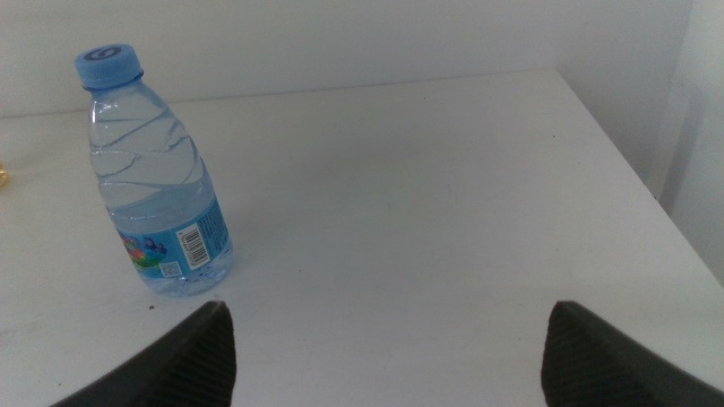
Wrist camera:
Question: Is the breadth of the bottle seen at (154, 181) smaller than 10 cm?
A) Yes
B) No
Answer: A

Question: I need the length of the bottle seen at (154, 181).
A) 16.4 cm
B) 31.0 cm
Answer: A

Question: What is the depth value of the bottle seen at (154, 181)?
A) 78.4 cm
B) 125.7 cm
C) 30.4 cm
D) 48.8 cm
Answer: C

